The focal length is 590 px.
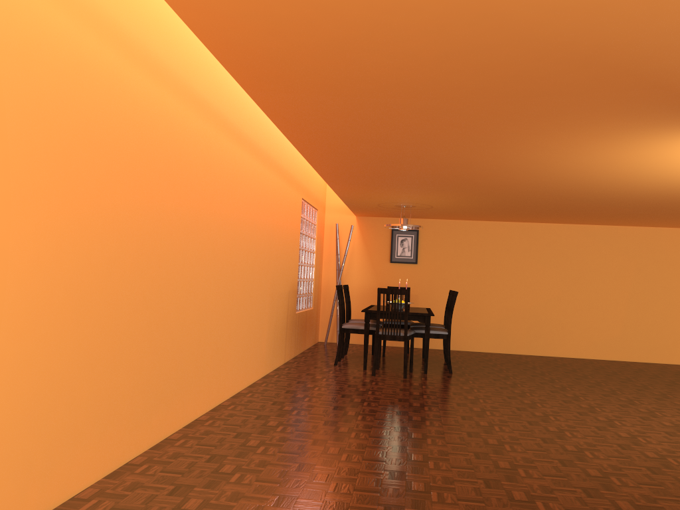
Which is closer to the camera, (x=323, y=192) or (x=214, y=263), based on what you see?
(x=214, y=263)

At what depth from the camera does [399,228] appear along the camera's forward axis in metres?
6.58

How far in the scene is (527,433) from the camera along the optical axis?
11.6 feet

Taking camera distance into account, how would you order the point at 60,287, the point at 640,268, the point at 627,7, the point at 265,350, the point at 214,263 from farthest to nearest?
the point at 640,268 > the point at 265,350 > the point at 214,263 > the point at 60,287 > the point at 627,7

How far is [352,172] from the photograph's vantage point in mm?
4703

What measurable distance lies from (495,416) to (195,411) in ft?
6.40

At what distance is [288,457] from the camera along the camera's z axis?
2.82m

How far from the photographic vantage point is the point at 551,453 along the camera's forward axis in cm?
312

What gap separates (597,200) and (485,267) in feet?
7.83

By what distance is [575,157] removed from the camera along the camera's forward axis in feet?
12.3

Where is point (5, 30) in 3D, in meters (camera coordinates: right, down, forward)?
(-0.99, -0.67, 1.75)

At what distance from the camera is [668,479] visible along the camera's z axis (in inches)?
110

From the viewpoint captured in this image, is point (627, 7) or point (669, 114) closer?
point (627, 7)

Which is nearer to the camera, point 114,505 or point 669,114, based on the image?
point 114,505

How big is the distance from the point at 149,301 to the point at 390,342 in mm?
5367

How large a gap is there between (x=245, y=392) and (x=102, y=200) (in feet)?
7.66

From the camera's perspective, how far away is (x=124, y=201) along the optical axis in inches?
98.7

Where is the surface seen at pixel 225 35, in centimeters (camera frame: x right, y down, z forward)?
(-41, -78, 210)

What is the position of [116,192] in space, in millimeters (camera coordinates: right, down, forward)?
(-925, -257, 2437)

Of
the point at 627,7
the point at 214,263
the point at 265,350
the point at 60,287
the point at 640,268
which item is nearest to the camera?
the point at 627,7

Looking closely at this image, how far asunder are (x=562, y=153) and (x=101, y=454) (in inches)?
120

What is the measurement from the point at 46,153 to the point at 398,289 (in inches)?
146

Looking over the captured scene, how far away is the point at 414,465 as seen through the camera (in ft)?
9.16
